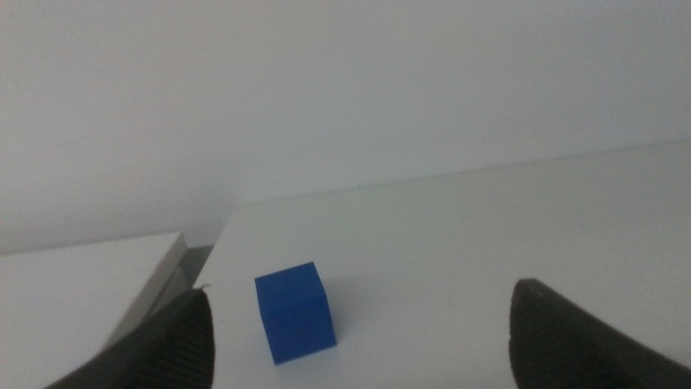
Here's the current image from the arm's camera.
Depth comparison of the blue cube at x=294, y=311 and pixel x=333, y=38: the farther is pixel x=333, y=38.
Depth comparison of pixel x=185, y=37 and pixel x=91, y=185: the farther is pixel x=91, y=185.
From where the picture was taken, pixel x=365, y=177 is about 64.4 centimeters away.
